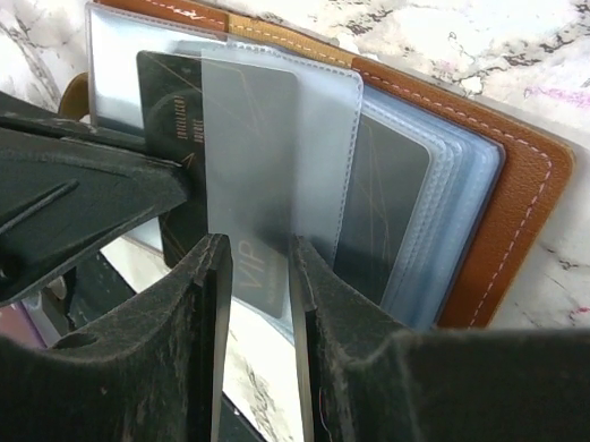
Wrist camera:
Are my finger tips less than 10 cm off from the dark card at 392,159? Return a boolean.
True
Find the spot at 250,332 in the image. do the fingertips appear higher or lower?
Higher
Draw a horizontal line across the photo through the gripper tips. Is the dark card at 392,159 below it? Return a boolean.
False
